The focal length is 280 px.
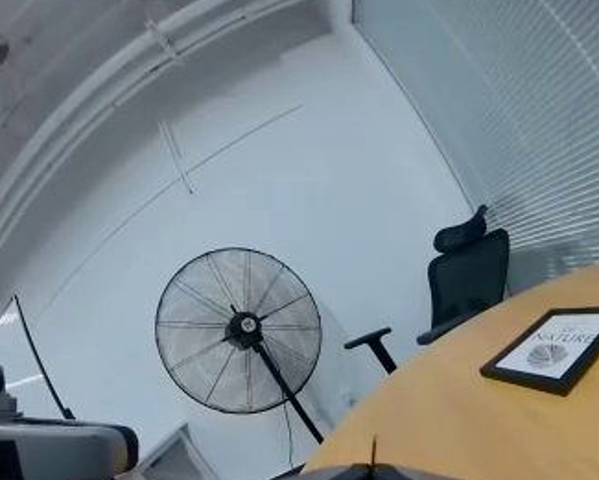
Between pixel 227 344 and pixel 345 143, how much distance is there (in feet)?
4.182

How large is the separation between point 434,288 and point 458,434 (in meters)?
1.122

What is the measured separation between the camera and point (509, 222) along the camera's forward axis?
100.0 cm

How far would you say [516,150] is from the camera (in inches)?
32.28

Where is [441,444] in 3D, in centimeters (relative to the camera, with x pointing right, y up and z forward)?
(15.9, -23.2, 23.4)

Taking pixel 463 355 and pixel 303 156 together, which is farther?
pixel 303 156

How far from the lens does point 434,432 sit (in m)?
0.262

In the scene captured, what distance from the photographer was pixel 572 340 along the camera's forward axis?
0.243m

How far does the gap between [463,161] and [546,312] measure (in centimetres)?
102.7

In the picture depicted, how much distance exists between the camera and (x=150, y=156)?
1980 millimetres

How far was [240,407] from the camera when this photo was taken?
1.121 meters

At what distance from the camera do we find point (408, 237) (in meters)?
1.476

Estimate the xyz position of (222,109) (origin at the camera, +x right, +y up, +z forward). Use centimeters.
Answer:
(-52.4, 86.8, 191.7)

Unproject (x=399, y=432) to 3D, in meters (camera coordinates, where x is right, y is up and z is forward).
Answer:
(0.132, -0.267, 0.307)

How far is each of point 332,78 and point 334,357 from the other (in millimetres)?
1727

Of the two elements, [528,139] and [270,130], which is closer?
[528,139]

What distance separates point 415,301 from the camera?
1.418 meters

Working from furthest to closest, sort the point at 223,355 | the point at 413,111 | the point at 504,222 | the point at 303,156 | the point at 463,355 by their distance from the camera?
the point at 303,156 > the point at 413,111 > the point at 223,355 > the point at 504,222 > the point at 463,355

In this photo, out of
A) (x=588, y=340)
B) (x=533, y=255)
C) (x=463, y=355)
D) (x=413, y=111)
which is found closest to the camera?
(x=588, y=340)

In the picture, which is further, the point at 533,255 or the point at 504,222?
the point at 504,222

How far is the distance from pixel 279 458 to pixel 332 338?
898 millimetres

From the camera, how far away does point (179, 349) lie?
3.821ft

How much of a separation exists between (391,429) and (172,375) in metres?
1.039
